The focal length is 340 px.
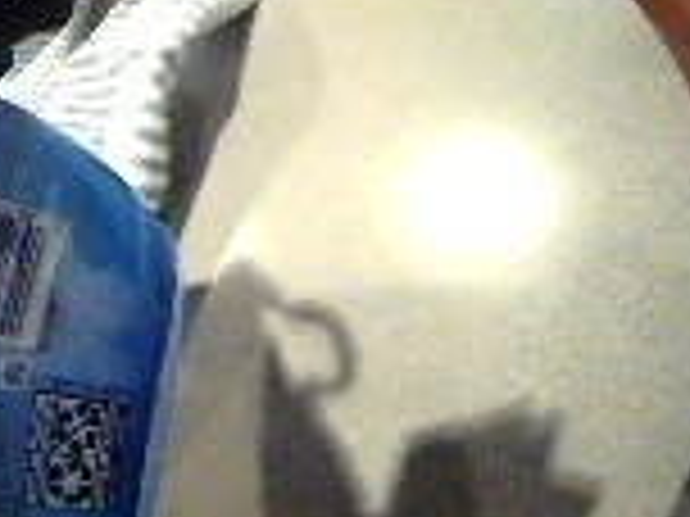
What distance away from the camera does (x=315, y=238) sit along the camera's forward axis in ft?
0.389

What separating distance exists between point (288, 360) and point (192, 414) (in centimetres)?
4.9

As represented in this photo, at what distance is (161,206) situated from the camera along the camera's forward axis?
14.3 centimetres

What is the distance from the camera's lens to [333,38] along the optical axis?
132mm

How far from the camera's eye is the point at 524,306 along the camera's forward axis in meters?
0.092

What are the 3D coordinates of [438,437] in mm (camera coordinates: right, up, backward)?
(28, -49, -93)

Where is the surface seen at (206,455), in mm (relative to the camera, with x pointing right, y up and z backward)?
(-47, -78, -116)

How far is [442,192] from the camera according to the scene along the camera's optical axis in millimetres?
106

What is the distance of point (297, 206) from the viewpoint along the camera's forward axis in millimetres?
124

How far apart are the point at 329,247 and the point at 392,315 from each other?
3.0 cm

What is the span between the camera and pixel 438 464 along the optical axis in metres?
0.091

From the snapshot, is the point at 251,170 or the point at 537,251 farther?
the point at 251,170

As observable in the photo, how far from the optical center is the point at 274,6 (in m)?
0.149

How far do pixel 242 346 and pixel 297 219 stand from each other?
50 millimetres

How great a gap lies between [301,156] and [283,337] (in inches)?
2.64

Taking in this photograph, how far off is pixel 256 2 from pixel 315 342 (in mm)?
180

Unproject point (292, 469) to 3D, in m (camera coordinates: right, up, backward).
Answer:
(-0.013, -0.070, -0.105)

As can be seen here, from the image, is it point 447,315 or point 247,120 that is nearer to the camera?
point 447,315

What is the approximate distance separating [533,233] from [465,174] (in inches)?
1.04

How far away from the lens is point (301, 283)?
117 mm
